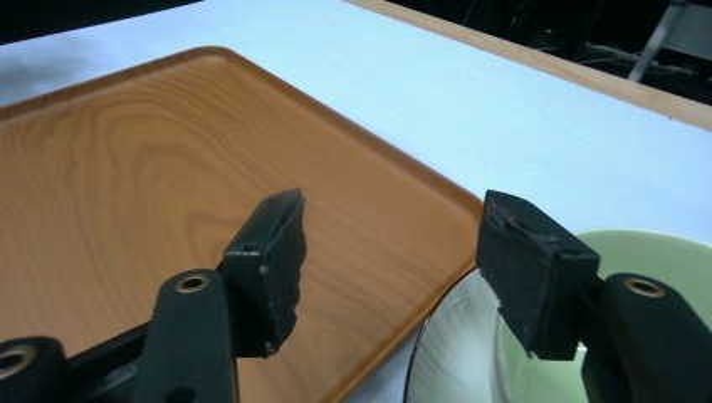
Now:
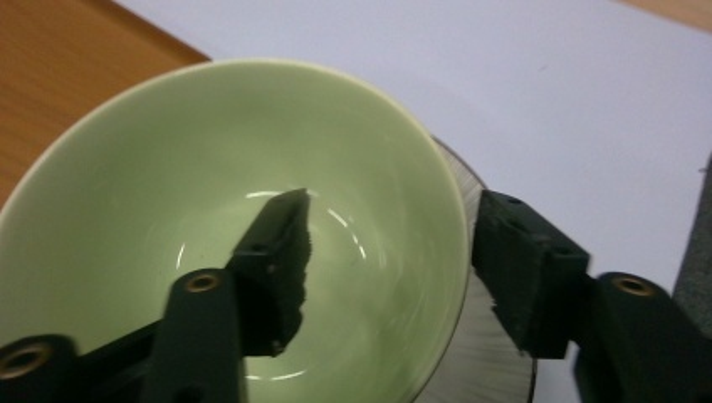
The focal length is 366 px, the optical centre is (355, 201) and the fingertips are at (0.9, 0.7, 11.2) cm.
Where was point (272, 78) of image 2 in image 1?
[660, 246]
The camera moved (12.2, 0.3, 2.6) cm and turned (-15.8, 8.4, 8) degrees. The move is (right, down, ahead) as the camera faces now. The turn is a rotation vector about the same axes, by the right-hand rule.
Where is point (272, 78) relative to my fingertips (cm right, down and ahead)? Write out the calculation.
Match in image 1: (660, 246)
Lens distortion: small
Without the rotation = (660, 246) rotated by (15.8, -8.4, -8) degrees = (579, 109)
Shift in x = 579 - 272 = 307 px
Pixels from centre = 579 - 355 = 224 px
Depth = (focal length * move right - pixels from centre * move ahead) / shift = (366 * 12.2 - 224 * 2.6) / 307 = (4465.2 - 582.4) / 307 = 3882.8 / 307 = 12.6 cm
Right of the camera = (x - centre x) * depth / focal length = (272 - 355) * 12.6 / 366 = -2.9 cm
Down from the camera = (y - centre y) * depth / focal length = (78 - 201) * 12.6 / 366 = -4.2 cm
Offset = (right, down, depth) - fingertips = (-2.9, -4.2, 12.6) - (0.9, 0.7, 11.2) = (-3.8, -4.9, 1.4) cm
Between the fingers? no
